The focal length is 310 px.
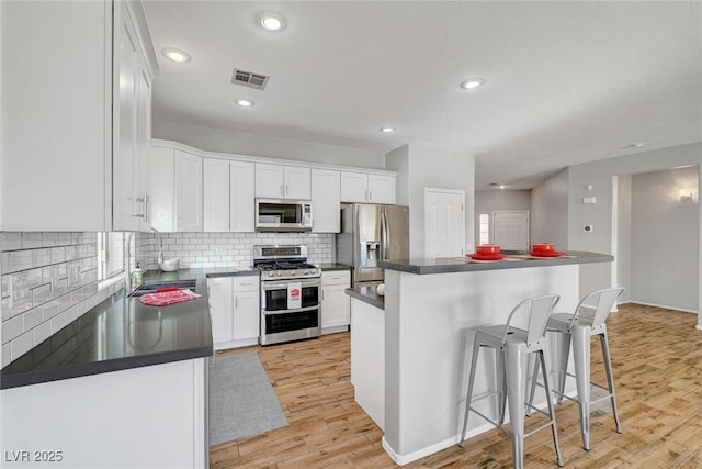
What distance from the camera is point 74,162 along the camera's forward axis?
1.01m

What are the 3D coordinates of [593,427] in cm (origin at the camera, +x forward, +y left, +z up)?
(219, -172, -137)

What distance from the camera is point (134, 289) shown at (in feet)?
7.87

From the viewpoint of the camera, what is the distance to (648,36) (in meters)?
2.08

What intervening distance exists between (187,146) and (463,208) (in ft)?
13.1

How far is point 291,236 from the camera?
4445 millimetres

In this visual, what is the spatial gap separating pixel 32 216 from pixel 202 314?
2.86 feet

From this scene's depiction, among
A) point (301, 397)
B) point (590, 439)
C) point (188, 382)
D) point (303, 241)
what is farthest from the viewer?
point (303, 241)

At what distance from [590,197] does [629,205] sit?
4.00 feet

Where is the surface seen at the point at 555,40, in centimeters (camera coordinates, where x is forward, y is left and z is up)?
(212, -141, 133)

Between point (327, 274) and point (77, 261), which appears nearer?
point (77, 261)

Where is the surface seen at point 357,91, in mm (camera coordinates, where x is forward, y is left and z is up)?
(2922, -57, 1348)

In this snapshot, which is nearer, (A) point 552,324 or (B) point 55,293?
(B) point 55,293

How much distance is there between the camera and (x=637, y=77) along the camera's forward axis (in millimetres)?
2633

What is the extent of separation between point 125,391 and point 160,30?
2165mm

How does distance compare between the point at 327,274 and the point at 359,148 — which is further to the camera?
the point at 359,148

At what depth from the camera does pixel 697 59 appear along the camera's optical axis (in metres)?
2.37

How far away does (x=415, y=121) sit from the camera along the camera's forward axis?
367cm

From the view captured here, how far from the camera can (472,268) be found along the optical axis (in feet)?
5.99

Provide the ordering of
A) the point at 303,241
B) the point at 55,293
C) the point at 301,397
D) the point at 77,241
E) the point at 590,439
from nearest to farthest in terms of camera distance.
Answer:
the point at 55,293 → the point at 77,241 → the point at 590,439 → the point at 301,397 → the point at 303,241

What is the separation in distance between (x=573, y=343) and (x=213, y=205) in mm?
3730

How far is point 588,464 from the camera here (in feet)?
6.04

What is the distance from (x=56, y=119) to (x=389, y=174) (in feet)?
13.6
